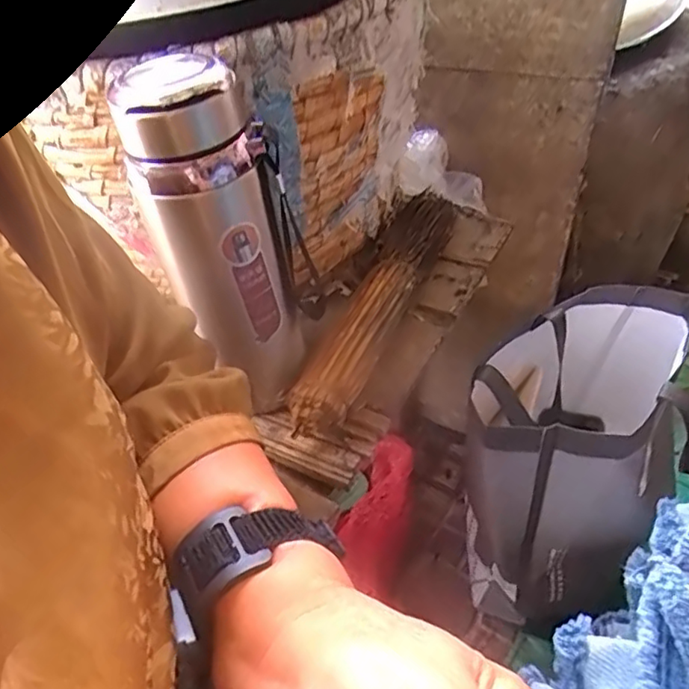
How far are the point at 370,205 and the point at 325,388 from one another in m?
0.18

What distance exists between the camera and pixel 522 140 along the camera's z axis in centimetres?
60.8

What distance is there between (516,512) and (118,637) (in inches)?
18.78

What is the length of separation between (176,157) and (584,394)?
0.61 m

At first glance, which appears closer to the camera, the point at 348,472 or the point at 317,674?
the point at 317,674

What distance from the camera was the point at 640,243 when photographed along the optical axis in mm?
869

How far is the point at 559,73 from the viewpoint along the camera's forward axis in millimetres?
584

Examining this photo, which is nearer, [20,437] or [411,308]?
[20,437]

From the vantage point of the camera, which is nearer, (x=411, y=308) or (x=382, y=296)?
(x=382, y=296)

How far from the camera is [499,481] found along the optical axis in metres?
0.56

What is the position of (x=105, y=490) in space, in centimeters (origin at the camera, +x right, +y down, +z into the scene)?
(-7.1, 4.3, 17.8)

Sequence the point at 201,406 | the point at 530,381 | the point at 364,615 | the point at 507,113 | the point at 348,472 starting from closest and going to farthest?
the point at 364,615 → the point at 201,406 → the point at 348,472 → the point at 507,113 → the point at 530,381

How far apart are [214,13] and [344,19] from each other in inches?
3.00

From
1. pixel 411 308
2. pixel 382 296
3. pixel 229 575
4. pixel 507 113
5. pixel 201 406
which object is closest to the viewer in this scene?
pixel 229 575

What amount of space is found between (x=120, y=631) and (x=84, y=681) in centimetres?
1.4

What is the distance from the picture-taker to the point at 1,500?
165mm

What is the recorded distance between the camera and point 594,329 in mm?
717

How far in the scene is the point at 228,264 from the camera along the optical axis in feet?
1.15

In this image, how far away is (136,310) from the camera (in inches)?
11.20

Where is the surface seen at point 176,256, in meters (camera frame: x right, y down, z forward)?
(-0.098, -0.051, 0.348)

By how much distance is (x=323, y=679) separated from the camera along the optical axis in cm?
18.0

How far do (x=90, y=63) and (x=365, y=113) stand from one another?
0.593 feet

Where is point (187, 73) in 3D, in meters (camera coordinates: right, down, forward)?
(-0.081, -0.139, 0.307)
